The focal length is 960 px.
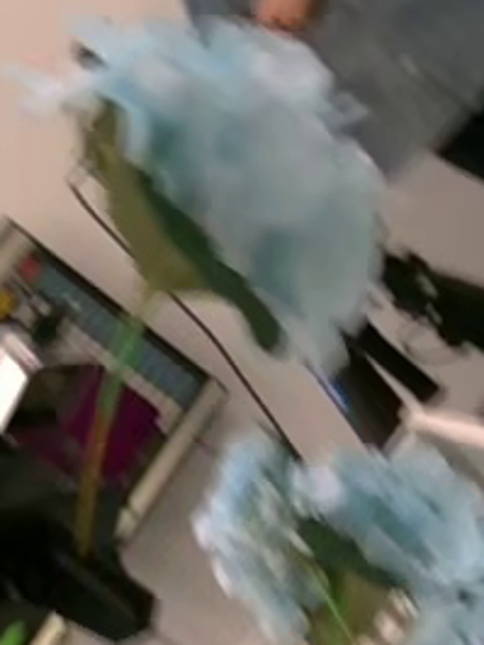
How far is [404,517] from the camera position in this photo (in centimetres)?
64.7

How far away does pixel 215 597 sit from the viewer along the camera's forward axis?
2310mm

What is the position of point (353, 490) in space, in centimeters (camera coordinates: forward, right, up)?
(68.3, 7.9, -12.1)

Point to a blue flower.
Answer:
(229, 161)

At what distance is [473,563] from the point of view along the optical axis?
59.8 centimetres

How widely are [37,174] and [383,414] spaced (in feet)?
4.576

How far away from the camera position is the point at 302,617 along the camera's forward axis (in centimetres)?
71.0

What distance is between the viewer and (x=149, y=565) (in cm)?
228.1

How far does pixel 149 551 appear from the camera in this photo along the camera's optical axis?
2.279 m

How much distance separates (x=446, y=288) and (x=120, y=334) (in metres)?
1.210

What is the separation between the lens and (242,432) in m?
2.298

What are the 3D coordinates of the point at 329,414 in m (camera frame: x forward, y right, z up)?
(2.334, 0.209, -0.228)

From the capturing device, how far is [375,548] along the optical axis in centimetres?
64.9
